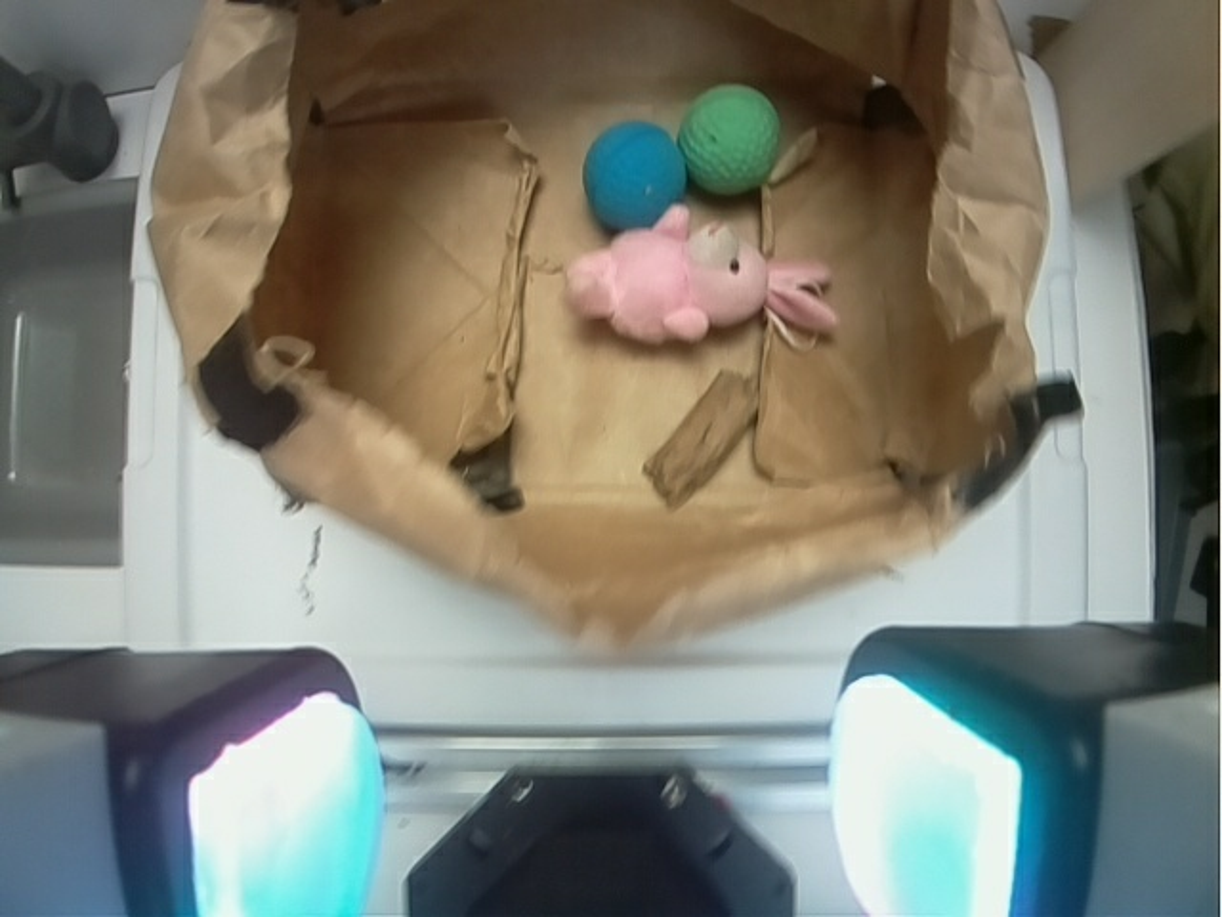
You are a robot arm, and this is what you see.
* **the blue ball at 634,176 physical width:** 3.9 centimeters
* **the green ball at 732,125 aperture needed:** 3.7 centimeters
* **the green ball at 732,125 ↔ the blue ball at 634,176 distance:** 4.1 centimeters
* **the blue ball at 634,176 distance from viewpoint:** 22.9 centimeters
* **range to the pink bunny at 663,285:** 23.3 centimeters
